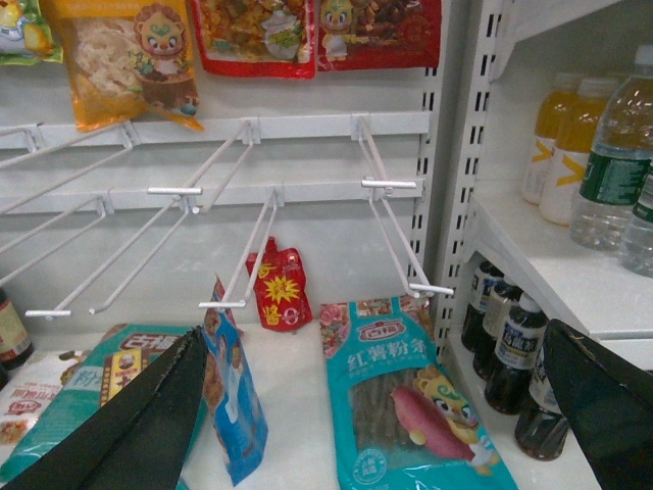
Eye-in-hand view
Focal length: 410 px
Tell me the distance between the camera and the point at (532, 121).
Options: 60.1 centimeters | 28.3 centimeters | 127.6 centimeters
60.1 centimeters

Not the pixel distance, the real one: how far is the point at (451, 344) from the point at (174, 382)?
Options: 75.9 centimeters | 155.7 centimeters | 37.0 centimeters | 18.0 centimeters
75.9 centimeters

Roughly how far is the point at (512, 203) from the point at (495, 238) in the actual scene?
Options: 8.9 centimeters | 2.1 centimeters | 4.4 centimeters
8.9 centimeters

